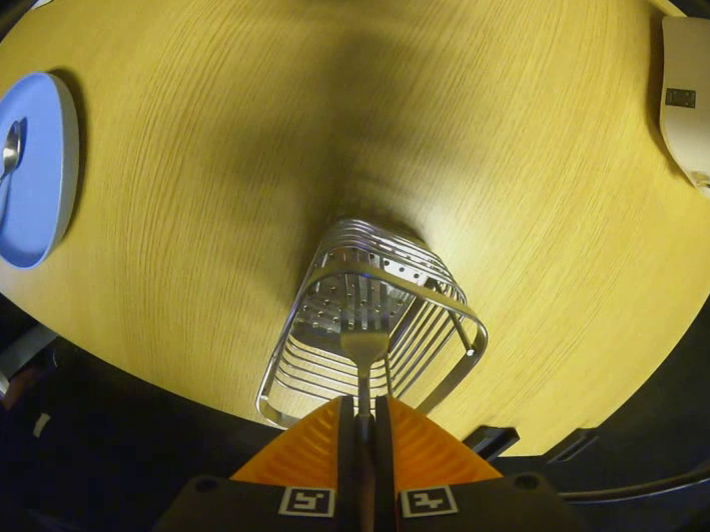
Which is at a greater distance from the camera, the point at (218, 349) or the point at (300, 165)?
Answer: Looks like the point at (218, 349).
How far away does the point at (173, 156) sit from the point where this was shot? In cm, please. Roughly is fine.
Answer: Estimated at 19 cm.
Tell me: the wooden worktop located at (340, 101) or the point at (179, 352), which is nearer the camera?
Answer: Going with the wooden worktop located at (340, 101).
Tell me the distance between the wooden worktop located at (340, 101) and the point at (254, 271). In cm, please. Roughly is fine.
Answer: About 14 cm, straight-line.
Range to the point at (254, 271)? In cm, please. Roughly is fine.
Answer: That's 22 cm.
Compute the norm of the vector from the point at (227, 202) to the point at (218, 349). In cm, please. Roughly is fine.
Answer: Somewhere around 14 cm.
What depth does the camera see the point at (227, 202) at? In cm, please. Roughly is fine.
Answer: Roughly 20 cm.
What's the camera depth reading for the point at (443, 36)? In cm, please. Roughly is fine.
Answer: 15 cm.
